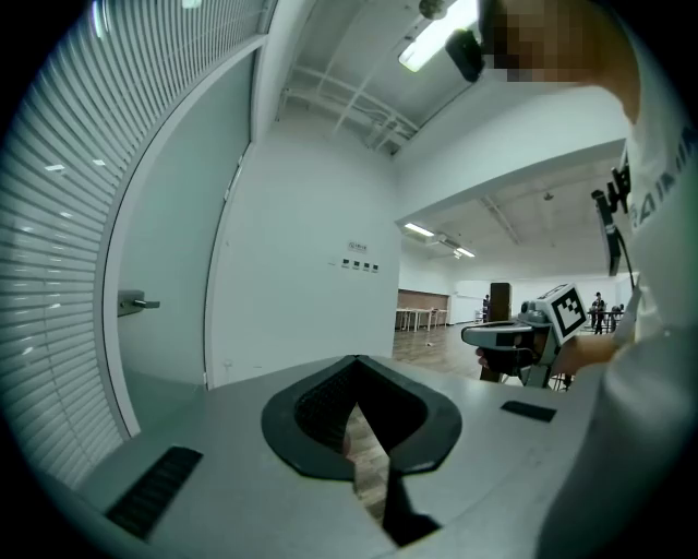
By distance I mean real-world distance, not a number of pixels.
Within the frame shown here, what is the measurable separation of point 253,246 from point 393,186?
1.980 meters

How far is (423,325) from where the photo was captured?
210.38 inches

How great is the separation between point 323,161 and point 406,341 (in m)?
4.033

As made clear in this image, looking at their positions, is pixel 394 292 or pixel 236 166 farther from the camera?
pixel 394 292

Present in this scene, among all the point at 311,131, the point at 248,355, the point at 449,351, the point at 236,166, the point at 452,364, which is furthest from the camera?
the point at 449,351

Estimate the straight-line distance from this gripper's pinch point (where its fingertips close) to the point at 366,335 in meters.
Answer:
1.851

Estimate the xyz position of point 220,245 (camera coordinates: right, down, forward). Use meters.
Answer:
(-0.991, -0.248, 1.054)

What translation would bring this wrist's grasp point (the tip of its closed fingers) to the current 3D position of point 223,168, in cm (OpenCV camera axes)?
(-84.8, -77.0, 69.3)

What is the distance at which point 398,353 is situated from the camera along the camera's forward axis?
9.889 feet

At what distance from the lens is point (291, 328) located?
1.476m

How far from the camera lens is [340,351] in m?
1.697

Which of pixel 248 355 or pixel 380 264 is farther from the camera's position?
pixel 380 264

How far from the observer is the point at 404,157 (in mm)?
2068

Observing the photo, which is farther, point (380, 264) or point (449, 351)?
point (449, 351)

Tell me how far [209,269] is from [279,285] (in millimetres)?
603

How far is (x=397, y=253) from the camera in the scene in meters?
2.108

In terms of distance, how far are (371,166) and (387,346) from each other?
2402mm

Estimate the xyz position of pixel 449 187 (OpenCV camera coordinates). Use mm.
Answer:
(1041, -955, 1463)

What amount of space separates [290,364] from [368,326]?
92.4 centimetres

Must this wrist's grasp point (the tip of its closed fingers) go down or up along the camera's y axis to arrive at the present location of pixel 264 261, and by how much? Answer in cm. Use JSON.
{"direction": "up", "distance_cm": 19.9}

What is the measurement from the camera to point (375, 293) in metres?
1.918

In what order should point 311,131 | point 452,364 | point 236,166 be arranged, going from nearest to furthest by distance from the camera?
point 236,166 < point 311,131 < point 452,364

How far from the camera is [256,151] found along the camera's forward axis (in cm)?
129.6

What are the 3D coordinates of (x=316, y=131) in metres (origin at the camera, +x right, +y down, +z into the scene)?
(-0.431, -1.836, 1.649)

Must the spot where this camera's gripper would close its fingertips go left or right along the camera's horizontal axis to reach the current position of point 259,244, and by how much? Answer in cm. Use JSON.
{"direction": "left", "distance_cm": 83.5}

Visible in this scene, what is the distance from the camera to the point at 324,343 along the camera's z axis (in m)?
1.620

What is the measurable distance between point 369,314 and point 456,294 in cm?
468.6
